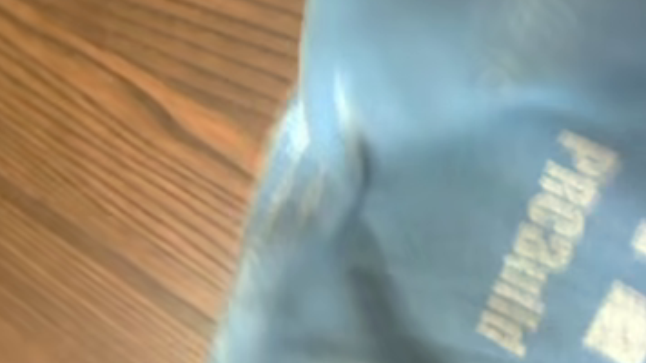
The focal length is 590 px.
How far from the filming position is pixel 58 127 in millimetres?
220

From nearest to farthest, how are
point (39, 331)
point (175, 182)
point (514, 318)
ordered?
point (514, 318)
point (175, 182)
point (39, 331)

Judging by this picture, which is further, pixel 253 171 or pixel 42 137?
pixel 42 137

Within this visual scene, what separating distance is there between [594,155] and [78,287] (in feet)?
0.637

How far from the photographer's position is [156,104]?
0.206 meters

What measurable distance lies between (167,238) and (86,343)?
0.071m

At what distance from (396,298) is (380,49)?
7.8 centimetres

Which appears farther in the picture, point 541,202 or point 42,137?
point 42,137

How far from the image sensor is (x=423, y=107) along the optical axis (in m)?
0.176

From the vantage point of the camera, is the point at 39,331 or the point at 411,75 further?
the point at 39,331

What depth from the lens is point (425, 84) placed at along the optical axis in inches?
6.84

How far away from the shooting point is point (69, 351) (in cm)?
24.8

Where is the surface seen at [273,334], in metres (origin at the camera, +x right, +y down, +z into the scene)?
(-0.018, 0.055, 0.211)

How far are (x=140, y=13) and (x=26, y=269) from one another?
12.7 cm

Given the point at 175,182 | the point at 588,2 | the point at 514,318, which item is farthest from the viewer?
the point at 175,182

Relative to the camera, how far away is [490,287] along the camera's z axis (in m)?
0.186

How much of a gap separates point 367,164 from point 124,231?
10.2 cm

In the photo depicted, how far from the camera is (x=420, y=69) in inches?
6.84

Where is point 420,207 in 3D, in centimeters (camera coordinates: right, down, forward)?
(2.8, 0.8, 18.6)

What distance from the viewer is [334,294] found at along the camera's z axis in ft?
0.657

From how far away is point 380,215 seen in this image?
0.189m

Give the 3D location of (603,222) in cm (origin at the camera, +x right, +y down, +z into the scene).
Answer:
(7.5, 1.1, 17.5)

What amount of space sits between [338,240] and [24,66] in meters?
0.140
